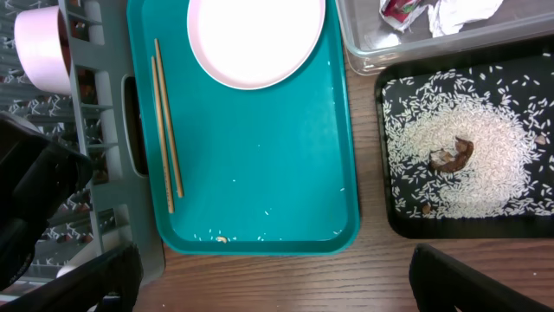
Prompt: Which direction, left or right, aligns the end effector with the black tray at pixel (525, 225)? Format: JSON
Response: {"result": "right"}

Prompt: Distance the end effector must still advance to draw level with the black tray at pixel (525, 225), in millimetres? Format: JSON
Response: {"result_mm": 166}

